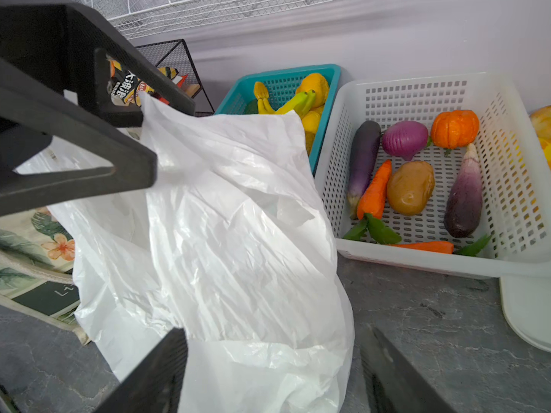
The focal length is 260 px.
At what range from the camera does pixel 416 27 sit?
0.443m

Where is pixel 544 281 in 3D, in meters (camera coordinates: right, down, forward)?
(0.327, 0.085, 0.317)

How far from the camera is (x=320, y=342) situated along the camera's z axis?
17.6cm

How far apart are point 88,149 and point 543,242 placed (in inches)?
15.41

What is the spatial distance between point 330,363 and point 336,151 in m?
0.321

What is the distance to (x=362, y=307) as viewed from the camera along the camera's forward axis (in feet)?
1.189

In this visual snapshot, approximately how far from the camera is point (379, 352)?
82 millimetres

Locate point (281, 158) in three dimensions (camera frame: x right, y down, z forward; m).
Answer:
(0.004, -0.032, 0.181)

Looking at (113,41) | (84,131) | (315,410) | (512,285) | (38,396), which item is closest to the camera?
(84,131)

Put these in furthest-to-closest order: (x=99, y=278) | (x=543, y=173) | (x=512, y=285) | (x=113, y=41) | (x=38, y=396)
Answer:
(x=38, y=396), (x=512, y=285), (x=543, y=173), (x=99, y=278), (x=113, y=41)

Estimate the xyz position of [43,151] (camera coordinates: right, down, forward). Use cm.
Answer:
(-12.9, -2.9, 14.0)

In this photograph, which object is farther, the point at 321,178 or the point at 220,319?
the point at 321,178

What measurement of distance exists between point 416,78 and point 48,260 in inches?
24.91

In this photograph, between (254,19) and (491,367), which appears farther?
(254,19)

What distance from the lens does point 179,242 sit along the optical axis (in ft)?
0.478

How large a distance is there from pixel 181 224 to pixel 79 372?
1.497 ft

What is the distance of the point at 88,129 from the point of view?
9.1 cm

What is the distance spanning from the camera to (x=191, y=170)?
0.143 m

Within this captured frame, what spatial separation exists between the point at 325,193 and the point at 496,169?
24.6 cm

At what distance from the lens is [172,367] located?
0.083 m

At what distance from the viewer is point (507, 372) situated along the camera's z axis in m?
0.289

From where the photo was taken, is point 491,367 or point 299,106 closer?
point 491,367
